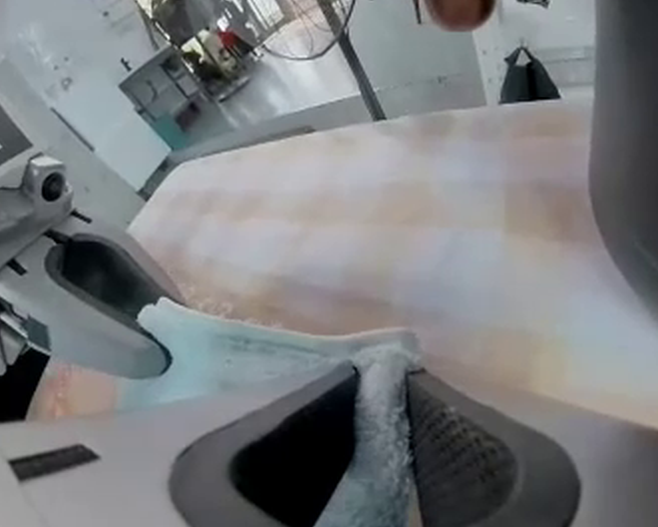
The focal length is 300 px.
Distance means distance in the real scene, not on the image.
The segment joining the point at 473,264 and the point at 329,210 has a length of 10 cm.
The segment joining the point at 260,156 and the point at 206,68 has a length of 343 cm.
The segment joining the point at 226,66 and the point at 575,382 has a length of 382 cm.
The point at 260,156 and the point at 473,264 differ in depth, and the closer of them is the point at 473,264.
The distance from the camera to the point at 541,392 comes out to 9 cm.
